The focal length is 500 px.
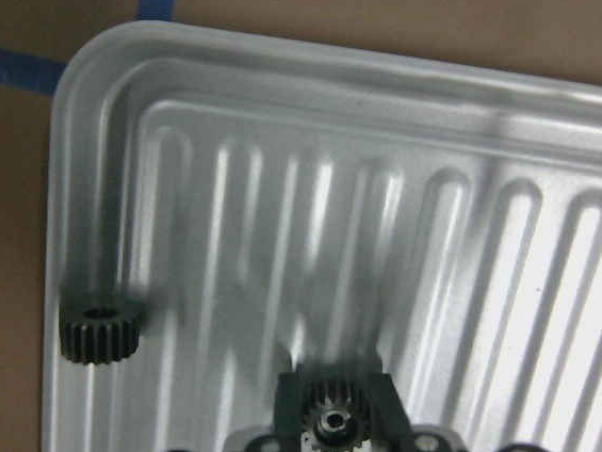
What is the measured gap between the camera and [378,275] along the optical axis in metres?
0.152

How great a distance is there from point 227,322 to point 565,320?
0.343ft

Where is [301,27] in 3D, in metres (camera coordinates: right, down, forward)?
(0.000, -0.055, 0.138)

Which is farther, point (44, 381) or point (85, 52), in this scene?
point (44, 381)

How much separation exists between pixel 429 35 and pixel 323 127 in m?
0.038

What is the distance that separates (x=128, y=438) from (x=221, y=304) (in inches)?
2.40

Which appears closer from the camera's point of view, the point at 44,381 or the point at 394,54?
the point at 394,54

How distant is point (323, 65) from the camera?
135 mm

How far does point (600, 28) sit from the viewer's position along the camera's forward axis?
13.5cm

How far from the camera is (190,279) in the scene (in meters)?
0.155

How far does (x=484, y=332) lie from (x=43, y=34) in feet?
0.521

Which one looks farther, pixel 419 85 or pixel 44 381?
pixel 44 381

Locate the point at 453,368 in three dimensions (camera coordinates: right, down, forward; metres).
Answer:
(0.048, 0.045, 0.158)

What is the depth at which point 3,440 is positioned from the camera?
17.6cm

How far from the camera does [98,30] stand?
0.141m

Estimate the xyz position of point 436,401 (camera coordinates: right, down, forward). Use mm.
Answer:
(44, 57, 161)

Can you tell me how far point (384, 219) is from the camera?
5.81 inches

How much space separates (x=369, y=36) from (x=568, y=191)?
2.84 inches

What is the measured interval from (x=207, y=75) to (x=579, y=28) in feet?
0.337

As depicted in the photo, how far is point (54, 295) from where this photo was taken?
151 mm

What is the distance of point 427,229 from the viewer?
148 millimetres
